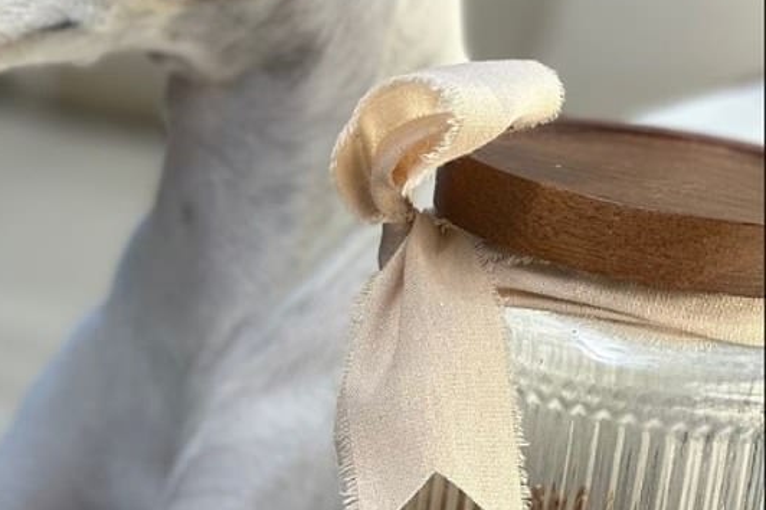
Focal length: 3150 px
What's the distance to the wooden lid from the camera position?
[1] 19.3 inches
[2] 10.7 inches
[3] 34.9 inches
3

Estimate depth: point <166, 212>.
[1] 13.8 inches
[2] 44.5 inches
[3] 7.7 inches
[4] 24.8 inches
2

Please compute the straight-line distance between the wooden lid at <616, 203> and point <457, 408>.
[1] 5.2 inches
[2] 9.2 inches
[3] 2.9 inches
3

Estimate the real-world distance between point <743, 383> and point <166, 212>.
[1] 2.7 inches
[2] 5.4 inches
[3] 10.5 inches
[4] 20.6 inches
3

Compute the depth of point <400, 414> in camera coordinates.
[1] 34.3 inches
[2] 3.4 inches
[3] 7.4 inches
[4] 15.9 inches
1

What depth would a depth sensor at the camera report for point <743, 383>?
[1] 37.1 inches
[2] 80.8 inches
1

